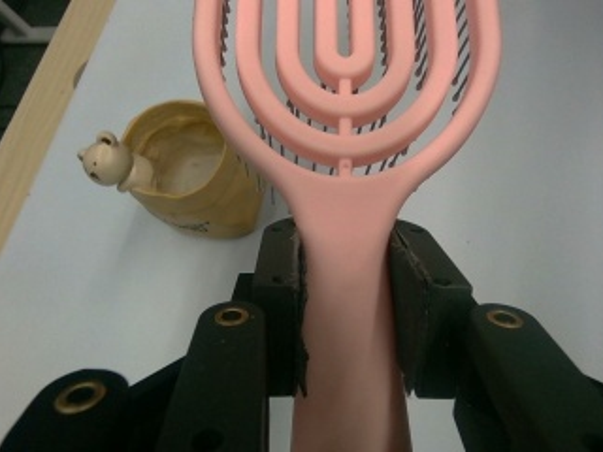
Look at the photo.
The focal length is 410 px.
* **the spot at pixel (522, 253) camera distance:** 24.7 centimeters
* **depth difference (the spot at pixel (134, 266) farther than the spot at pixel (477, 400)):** 25.4 centimeters
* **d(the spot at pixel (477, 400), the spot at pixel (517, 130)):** 26.2 centimeters
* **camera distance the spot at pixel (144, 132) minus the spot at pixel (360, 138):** 18.1 centimeters
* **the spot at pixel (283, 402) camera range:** 24.9 centimeters
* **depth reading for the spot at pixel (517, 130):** 27.5 centimeters
